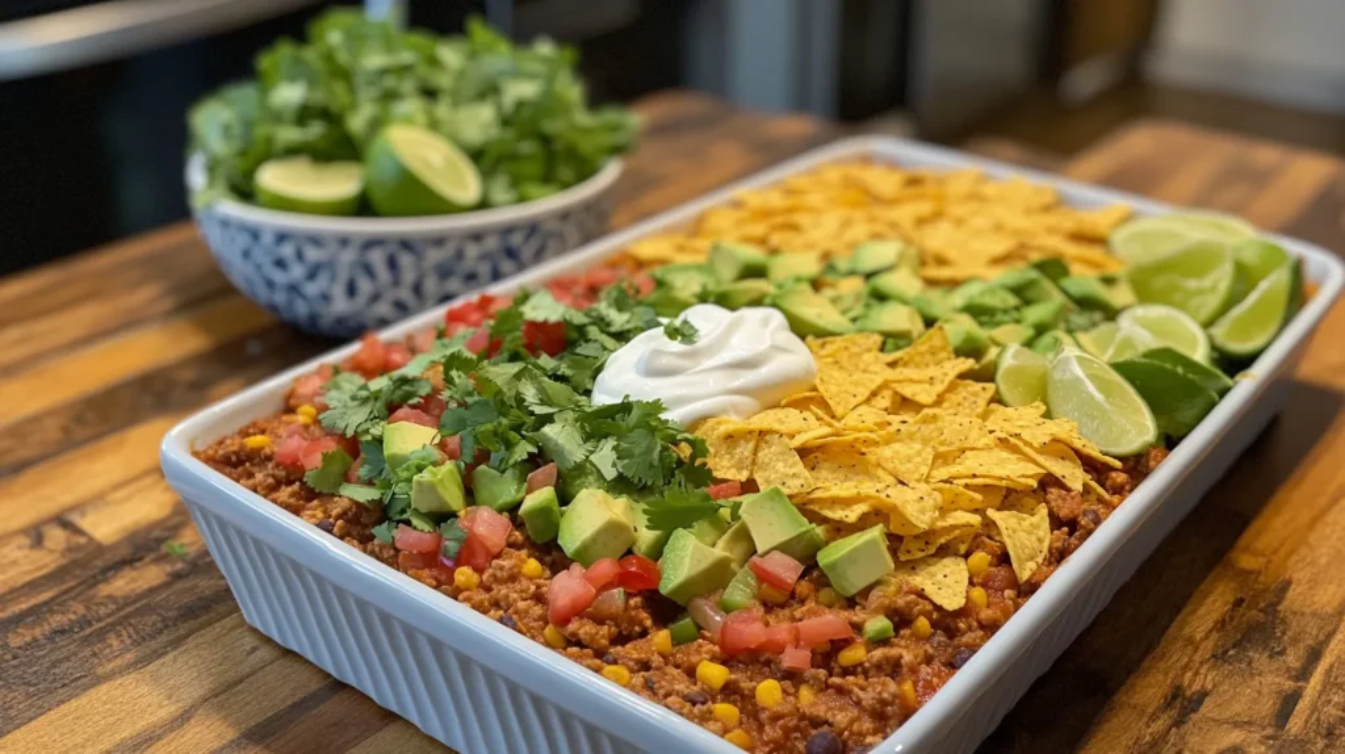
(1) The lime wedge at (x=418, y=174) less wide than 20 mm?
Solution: No
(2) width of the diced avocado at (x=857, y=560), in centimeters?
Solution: About 1.6 cm
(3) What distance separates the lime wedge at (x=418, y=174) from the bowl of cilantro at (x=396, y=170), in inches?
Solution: About 0.4 in
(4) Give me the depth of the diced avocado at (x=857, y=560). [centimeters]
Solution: About 59.4 cm
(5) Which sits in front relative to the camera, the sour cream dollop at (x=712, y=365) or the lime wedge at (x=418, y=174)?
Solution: The sour cream dollop
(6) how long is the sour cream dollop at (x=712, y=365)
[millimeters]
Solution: About 74 mm
